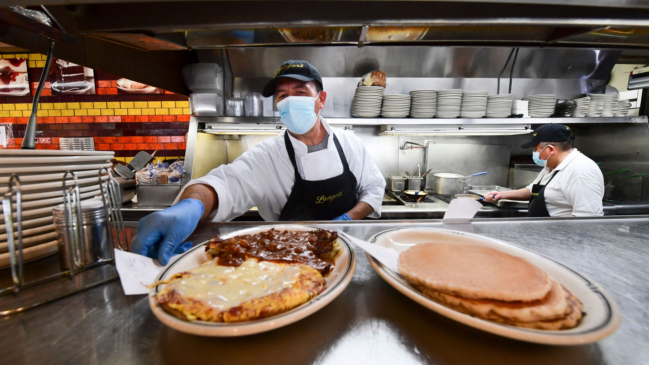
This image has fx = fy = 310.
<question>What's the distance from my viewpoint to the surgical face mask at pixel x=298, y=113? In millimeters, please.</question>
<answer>1045 millimetres.</answer>
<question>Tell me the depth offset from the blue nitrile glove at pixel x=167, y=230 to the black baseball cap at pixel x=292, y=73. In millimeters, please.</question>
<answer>481 millimetres.</answer>
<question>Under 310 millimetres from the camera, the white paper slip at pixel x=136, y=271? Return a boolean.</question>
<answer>False</answer>
